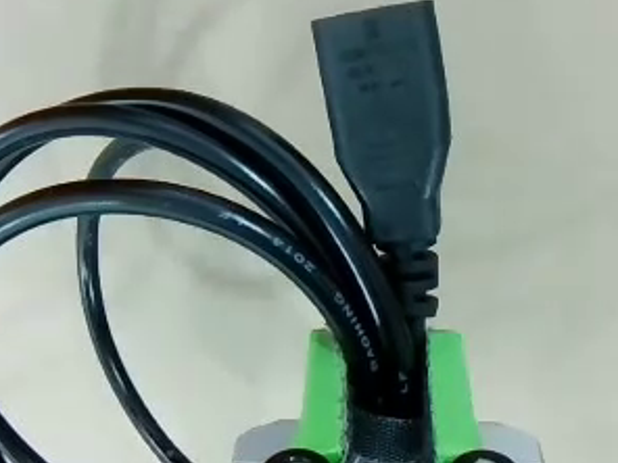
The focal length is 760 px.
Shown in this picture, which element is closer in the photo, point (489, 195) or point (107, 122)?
point (107, 122)

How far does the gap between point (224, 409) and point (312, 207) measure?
6.57 inches

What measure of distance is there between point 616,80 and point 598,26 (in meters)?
0.019

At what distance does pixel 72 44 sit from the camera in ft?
0.793

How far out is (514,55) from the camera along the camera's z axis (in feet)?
0.754

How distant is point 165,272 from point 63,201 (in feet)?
0.420

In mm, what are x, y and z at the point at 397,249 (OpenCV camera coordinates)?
(16, 3, 140)

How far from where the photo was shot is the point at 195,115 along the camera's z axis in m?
0.139

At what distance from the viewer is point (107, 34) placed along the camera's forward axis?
0.240 metres

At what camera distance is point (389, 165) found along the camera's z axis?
133 millimetres

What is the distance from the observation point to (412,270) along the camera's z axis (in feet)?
0.463

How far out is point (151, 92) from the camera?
0.142m

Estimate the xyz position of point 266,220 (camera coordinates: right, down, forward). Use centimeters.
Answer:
(-0.8, -0.2, 14.4)

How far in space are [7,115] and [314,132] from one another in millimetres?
109

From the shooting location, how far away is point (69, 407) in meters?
0.291

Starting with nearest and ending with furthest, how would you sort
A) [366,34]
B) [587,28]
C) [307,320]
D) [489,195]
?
[366,34] → [587,28] → [489,195] → [307,320]

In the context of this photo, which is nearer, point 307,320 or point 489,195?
point 489,195

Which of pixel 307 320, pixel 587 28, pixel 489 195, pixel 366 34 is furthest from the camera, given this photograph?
pixel 307 320

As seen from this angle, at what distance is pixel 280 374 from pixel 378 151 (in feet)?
0.523

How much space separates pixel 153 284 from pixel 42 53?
0.295 ft

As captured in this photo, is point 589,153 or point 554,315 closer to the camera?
point 589,153

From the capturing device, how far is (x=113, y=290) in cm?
27.1

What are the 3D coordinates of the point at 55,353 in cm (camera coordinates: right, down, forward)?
(-9.9, 4.8, 28.3)
